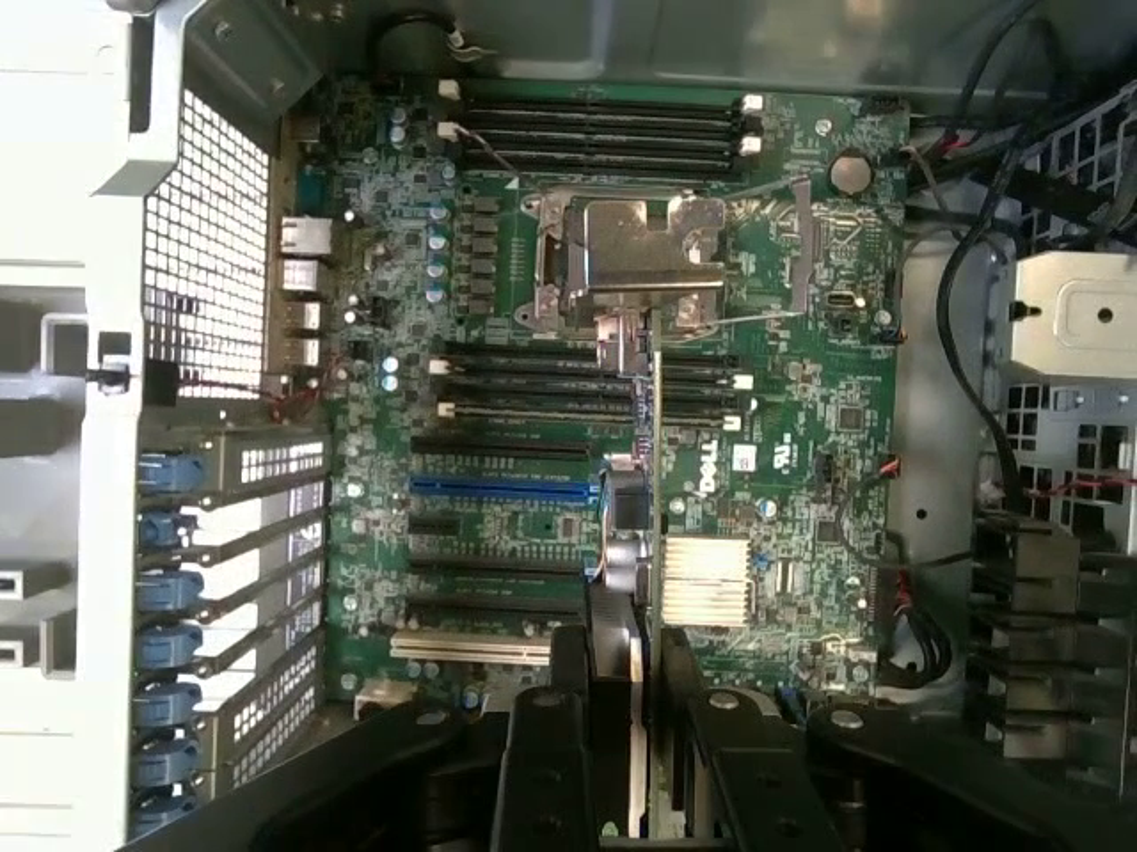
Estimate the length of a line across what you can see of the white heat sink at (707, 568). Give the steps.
Real size: about 4.4 cm
Edge pixels: (706, 625), (709, 538)
Size in pixels = sqrt((709 - 706)^2 + (625 - 538)^2) = 87 px
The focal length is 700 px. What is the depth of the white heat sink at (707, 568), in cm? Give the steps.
Depth = focal length * real size / size in pixels = 700 * 4.4 / 87 = 35.4 cm
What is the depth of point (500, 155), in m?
0.35
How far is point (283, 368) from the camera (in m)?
0.33
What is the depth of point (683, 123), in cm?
34.6
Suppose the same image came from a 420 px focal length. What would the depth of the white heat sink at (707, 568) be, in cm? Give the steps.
Depth = focal length * real size / size in pixels = 420 * 4.4 / 87 = 21.2 cm
